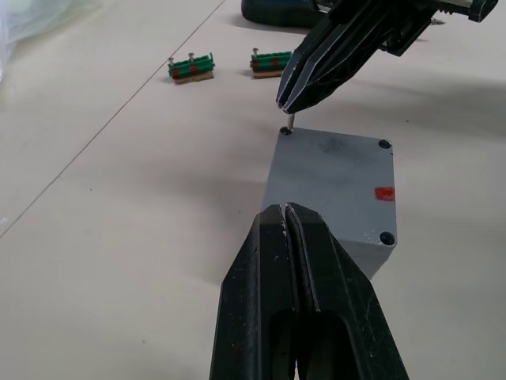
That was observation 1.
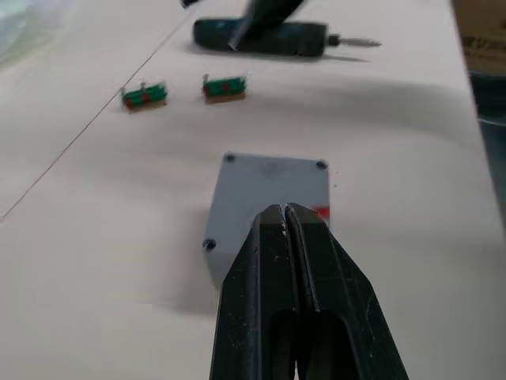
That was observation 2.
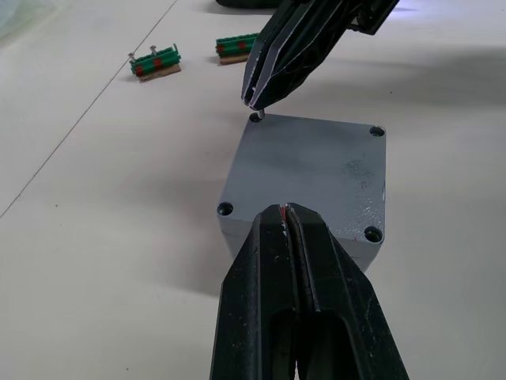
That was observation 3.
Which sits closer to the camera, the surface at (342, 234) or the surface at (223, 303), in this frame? The surface at (223, 303)
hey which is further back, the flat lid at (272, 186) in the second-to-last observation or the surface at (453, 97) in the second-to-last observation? The surface at (453, 97) in the second-to-last observation
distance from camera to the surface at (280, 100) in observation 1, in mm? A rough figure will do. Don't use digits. One hundred ninety-five millimetres
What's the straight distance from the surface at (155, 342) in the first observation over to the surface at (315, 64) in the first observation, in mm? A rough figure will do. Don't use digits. One hundred eighty-three millimetres
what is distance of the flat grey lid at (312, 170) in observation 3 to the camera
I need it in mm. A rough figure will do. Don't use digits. One hundred fifty-three millimetres
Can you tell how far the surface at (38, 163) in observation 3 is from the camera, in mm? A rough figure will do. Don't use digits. Two hundred sixty millimetres
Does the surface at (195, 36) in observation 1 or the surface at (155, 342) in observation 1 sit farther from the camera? The surface at (195, 36) in observation 1
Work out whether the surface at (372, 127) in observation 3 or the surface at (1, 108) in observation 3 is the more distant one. The surface at (1, 108) in observation 3
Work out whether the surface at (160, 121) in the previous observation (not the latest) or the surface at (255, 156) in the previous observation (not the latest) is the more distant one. The surface at (160, 121) in the previous observation (not the latest)
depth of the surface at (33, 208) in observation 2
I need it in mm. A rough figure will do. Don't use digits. Two hundred sixty-three millimetres
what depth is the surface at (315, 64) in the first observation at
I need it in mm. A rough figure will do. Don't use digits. One hundred sixty-six millimetres
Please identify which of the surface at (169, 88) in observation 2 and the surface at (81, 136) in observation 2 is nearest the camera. The surface at (81, 136) in observation 2
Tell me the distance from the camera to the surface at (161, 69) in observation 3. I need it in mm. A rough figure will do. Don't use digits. Three hundred sixteen millimetres
